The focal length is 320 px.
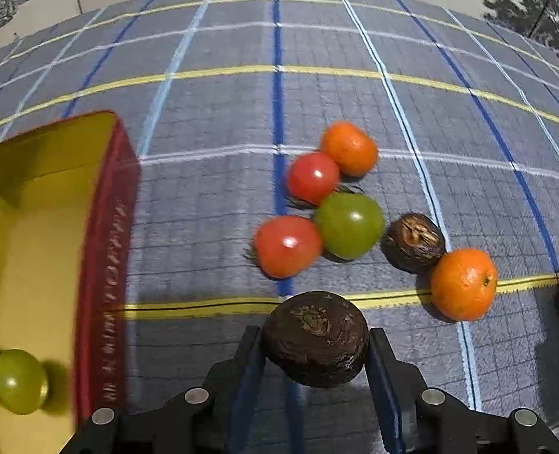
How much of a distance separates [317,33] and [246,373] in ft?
1.177

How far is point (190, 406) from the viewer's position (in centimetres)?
7.1

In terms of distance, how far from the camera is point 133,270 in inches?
6.82

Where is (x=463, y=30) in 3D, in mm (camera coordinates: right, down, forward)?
(287, -333, 387)

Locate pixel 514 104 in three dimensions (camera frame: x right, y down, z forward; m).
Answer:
(0.273, -0.155, 0.283)

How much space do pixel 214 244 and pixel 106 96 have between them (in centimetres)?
20.7

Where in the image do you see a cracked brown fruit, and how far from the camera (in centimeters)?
[416, 243], 16.3 centimeters

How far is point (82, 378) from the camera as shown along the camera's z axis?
102 millimetres

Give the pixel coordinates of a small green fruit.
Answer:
[19, 380]

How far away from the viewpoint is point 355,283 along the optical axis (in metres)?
0.171

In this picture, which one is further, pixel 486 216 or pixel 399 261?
pixel 486 216

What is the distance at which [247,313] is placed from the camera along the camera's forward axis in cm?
16.1

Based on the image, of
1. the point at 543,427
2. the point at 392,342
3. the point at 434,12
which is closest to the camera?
the point at 543,427

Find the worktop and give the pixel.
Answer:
[219, 192]

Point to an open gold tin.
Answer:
(27, 265)

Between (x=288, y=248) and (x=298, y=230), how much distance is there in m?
0.011

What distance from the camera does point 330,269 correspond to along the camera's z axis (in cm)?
17.5

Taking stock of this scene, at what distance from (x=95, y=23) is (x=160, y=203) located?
42.8 centimetres

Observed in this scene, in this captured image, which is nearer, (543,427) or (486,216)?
(543,427)

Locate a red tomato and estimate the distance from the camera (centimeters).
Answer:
(287, 245), 15.3 centimeters

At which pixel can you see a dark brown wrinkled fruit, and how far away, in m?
[315,339], 0.103 m

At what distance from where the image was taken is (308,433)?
131mm

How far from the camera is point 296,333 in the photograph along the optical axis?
105mm
